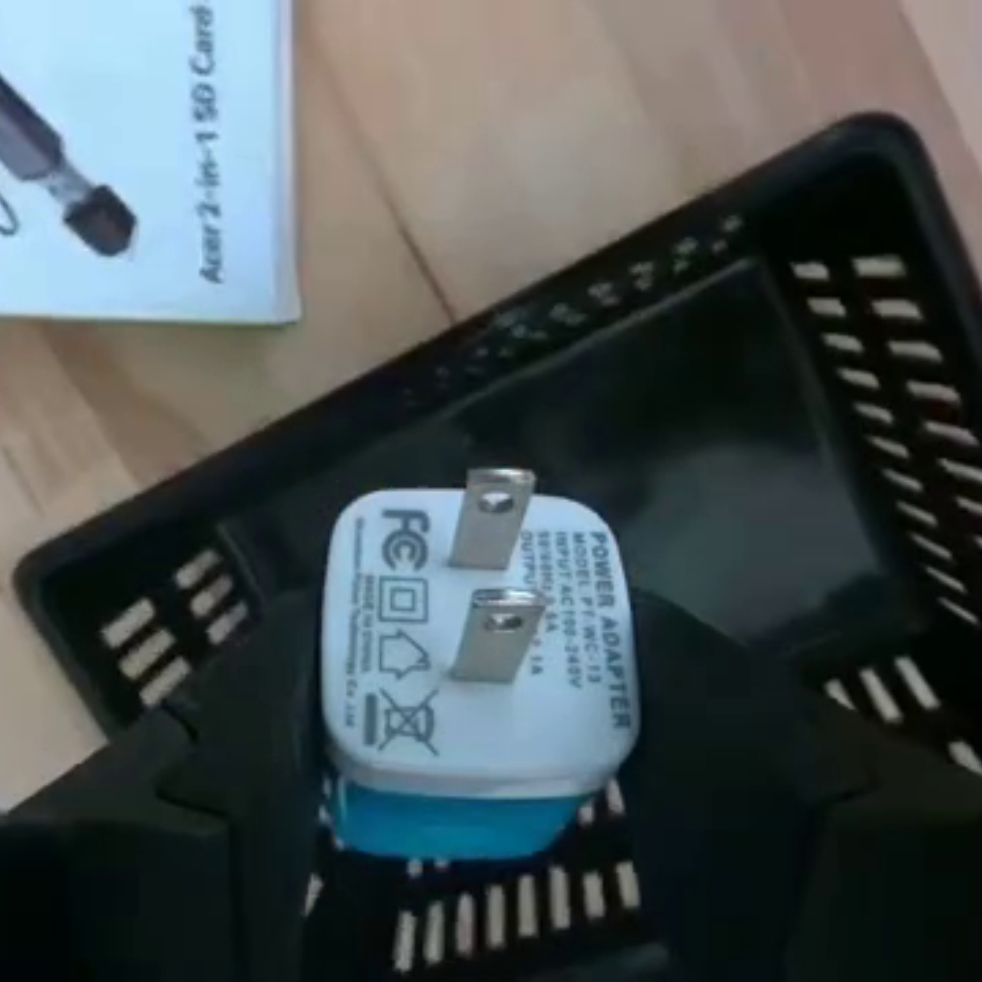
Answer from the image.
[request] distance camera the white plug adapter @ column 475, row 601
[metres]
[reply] 0.089 metres
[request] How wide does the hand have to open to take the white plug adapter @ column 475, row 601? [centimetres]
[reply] 3.2 centimetres
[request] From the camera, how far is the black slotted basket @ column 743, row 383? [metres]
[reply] 0.188 metres
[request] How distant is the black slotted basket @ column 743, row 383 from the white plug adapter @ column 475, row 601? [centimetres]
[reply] 12.4 centimetres
